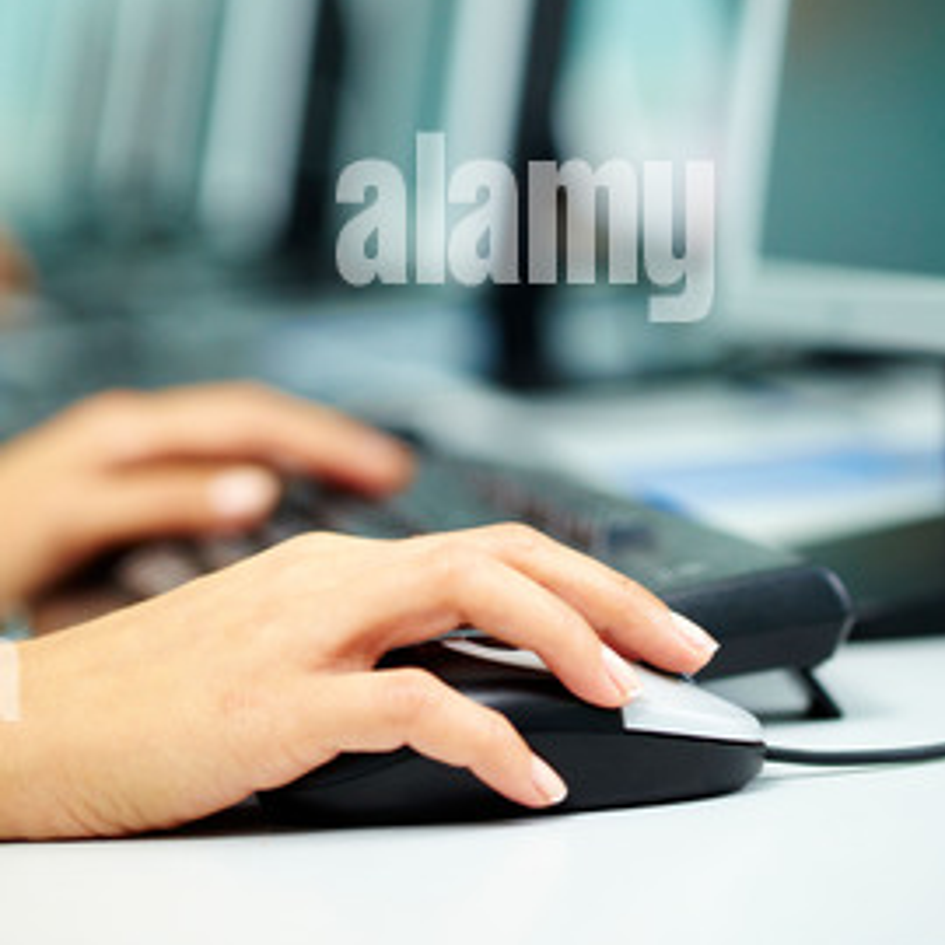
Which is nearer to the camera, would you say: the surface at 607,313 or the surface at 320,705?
The surface at 320,705.
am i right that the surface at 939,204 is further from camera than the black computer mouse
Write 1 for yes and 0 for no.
1
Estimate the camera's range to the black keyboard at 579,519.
67.0 centimeters.
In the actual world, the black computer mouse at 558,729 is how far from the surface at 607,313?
57.3 centimeters.
